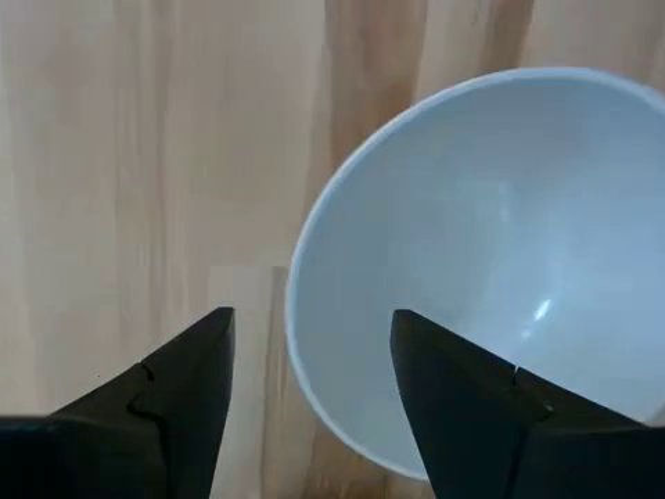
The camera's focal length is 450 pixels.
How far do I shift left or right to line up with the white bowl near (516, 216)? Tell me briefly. That's 9.1 cm right.
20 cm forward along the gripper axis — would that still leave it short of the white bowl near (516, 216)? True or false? False
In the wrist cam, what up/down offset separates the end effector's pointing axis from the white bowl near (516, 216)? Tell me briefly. Jog 0.4 cm up.
